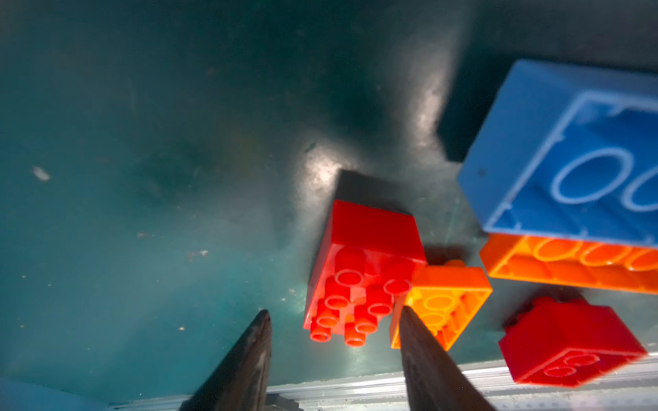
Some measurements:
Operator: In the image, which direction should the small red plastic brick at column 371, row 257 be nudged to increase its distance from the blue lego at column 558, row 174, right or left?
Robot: left
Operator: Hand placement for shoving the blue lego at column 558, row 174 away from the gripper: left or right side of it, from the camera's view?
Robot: left
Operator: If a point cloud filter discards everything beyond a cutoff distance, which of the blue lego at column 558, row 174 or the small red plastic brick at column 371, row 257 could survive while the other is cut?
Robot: the blue lego
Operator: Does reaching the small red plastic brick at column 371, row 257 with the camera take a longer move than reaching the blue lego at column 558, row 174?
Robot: yes
